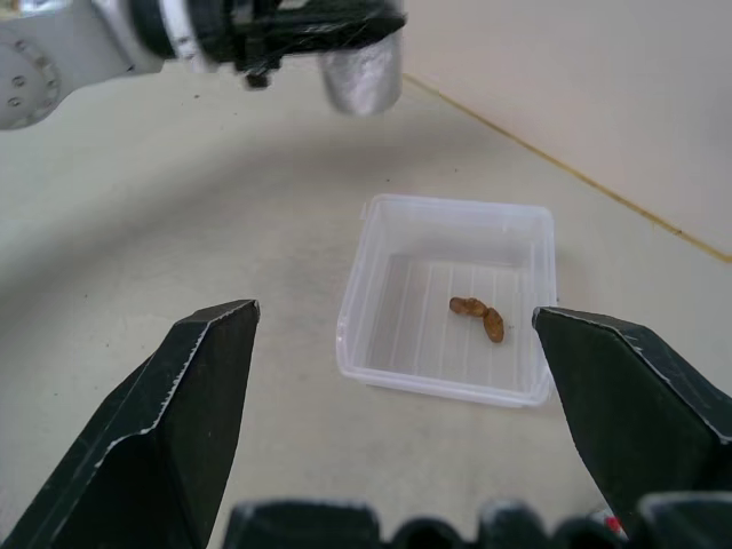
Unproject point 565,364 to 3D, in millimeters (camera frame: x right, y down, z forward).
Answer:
(42, 18, 91)

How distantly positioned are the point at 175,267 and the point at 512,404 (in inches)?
8.87

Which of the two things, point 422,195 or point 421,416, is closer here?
point 421,416

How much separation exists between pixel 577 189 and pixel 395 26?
17.4 centimetres

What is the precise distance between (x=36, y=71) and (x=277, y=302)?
0.17m

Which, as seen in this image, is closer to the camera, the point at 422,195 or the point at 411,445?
the point at 411,445

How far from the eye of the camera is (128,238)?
1.049ft

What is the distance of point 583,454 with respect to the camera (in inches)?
3.29

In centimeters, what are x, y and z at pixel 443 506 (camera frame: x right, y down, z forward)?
(3.9, 10.8, 21.0)

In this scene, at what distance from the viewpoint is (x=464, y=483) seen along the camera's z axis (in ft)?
0.70

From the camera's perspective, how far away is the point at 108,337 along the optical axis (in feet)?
0.90

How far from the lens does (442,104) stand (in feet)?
1.25

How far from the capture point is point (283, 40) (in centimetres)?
22.4

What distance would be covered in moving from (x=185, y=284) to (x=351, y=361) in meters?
0.12

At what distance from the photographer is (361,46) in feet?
0.75

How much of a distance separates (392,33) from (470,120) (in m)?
0.15

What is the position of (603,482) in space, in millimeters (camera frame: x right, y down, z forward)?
(43, 36, 78)

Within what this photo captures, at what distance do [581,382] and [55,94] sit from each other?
0.943 ft

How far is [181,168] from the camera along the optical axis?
35.7cm

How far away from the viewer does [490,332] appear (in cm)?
25.2

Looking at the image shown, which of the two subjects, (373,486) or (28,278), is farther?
(28,278)
